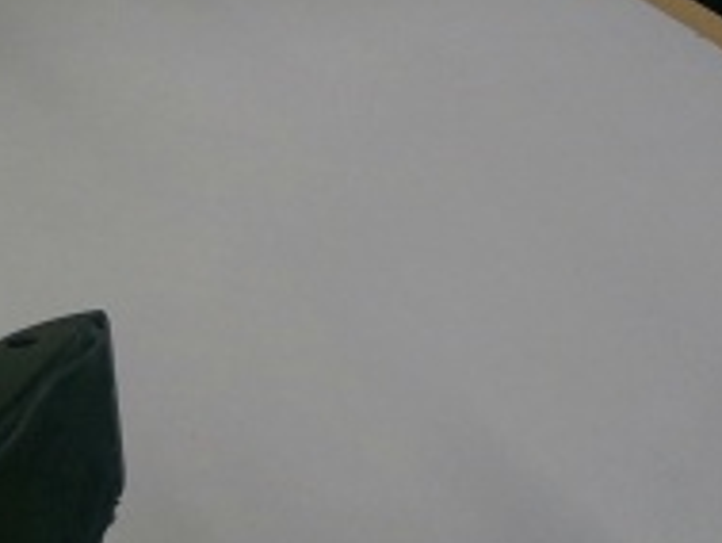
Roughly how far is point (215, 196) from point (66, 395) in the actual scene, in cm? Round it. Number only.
16
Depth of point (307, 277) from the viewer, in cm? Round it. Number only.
22
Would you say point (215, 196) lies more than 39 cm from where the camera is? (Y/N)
N.
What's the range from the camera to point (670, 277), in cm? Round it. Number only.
26
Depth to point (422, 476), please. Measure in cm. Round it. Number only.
18
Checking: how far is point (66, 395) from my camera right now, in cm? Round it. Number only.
8
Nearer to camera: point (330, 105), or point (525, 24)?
point (330, 105)
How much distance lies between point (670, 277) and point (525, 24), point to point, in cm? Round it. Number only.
16
